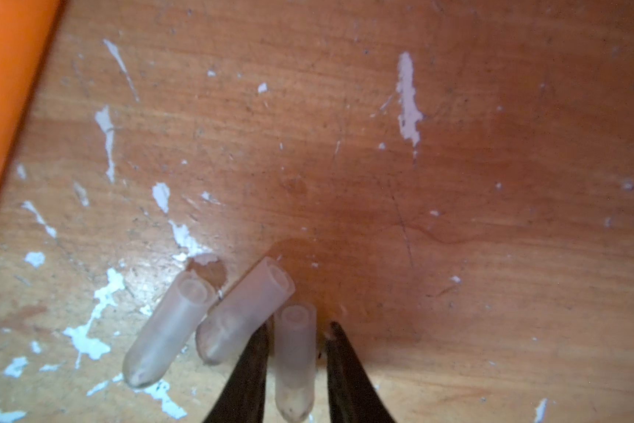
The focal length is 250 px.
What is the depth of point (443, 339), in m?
0.101
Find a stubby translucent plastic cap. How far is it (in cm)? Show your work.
Location: (260, 293)
Endpoints: (200, 357), (283, 271)
Size in pixels = √((283 - 200)² + (357 - 271)²) = 120 px
Actual size ≈ 4.1 cm
Depth = focal length × actual size / size in pixels = 250 × 4.1 / 120 = 8.5 cm
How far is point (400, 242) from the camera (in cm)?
9.3
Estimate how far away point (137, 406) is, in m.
0.101
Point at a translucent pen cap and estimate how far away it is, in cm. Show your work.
Location: (295, 319)
Endpoints: (275, 362), (315, 362)
Size in pixels = 315 - 275 = 40 px
Actual size ≈ 1.5 cm
Depth = focal length × actual size / size in pixels = 250 × 1.5 / 40 = 9.4 cm
